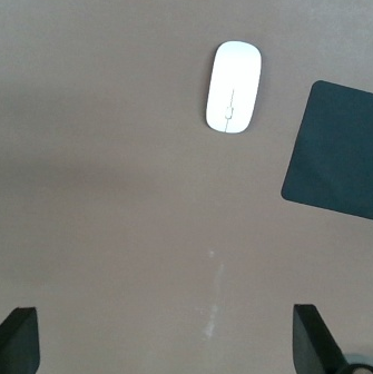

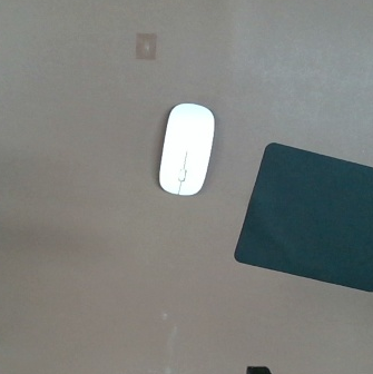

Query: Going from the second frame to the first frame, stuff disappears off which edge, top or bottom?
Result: top
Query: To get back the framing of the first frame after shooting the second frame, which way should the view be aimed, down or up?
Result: down
